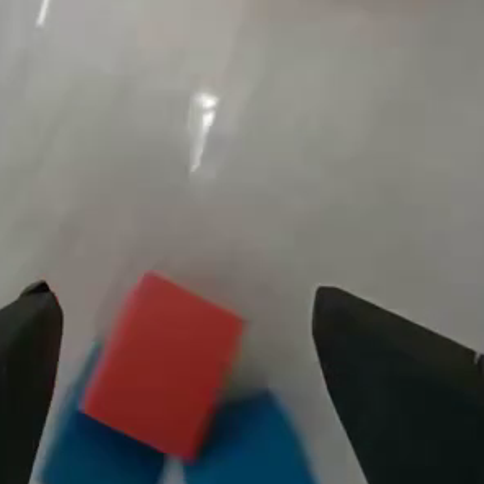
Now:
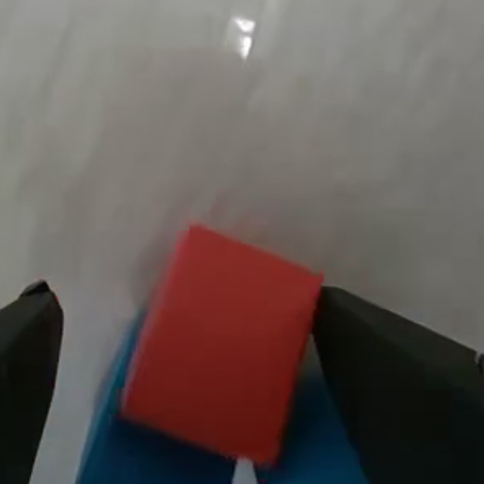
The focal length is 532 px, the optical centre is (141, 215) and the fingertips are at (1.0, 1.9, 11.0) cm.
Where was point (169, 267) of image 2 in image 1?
[127, 306]
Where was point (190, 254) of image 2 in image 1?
[148, 294]
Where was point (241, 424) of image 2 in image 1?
[176, 429]
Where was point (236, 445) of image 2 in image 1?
[170, 446]
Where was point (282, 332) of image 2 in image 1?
[214, 361]
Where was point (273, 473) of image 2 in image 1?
[194, 470]
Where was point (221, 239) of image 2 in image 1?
[172, 286]
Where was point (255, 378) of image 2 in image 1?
[186, 391]
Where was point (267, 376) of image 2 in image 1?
[199, 394]
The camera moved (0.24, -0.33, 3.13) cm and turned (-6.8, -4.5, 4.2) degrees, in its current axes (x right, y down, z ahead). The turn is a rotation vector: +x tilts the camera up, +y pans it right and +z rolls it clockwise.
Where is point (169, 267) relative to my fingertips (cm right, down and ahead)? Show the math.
In image 1: (127, 306)
Lens distortion: small
Corrected for the turn = (127, 306) rotated by (6.8, 4.5, -4.2) degrees = (173, 241)
Parallax in y = 241 − 267 = -26 px
Pixels from centre = 241 − 215 = 26 px
Depth = (focal length × move down − pixels from centre × move ahead) / parallax = (532 × (-0.33) − 26 × 3.13) / (-26) = (-175.56 − 81.38) / (-26) = -256.94 / (-26) = 9.9 cm
Right of the camera = (x − centre x) × depth / focal length = (169 − 141) × 9.9 / 532 = 0.5 cm
Down from the camera = (y − centre y) × depth / focal length = (267 − 215) × 9.9 / 532 = 1.0 cm
Offset = (right, down, depth) − fingertips = (0.5, 1.0, 9.9) − (1.0, 1.9, 11.0) = (-0.5, -0.9, -1.1) cm
Is that point where the fingertips would close? maybe
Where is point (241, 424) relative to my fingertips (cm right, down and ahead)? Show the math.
In image 1: (176, 429)
Lens distortion: small
Corrected for the turn = (176, 429) rotated by (6.8, 4.5, -4.2) degrees = (229, 356)
Parallax in y = 356 − 424 = -68 px
Pixels from centre = 356 − 215 = 141 px
Depth = (focal length × move down − pixels from centre × move ahead) / parallax = (532 × (-0.33) − 141 × 3.13) / (-68) = (-175.56 − 441.33) / (-68) = -616.89 / (-68) = 9.1 cm
Right of the camera = (x − centre x) × depth / focal length = (241 − 141) × 9.1 / 532 = 1.7 cm
Down from the camera = (y − centre y) × depth / focal length = (424 − 215) × 9.1 / 532 = 3.6 cm
Offset = (right, down, depth) − fingertips = (1.7, 3.6, 9.1) − (1.0, 1.9, 11.0) = (0.7, 1.7, -1.9) cm
Is that point where the fingertips would close? yes
